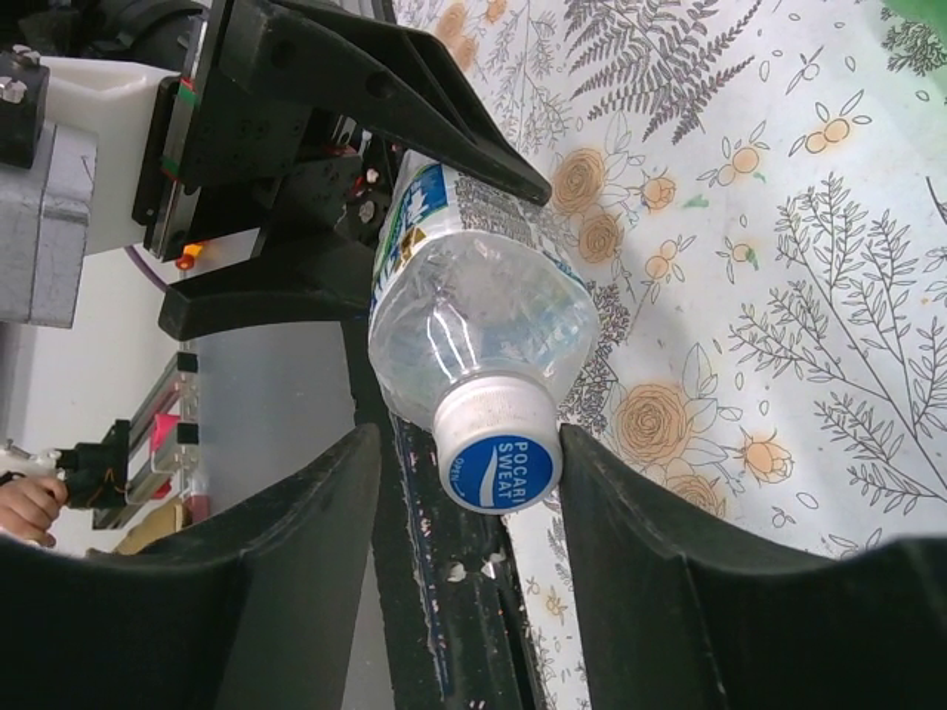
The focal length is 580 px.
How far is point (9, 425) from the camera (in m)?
1.891
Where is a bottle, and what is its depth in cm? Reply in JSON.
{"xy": [484, 318], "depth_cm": 16.3}
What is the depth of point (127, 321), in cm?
218.1
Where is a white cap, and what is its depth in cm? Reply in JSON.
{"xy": [494, 425], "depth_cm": 13.4}
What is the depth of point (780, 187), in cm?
24.8
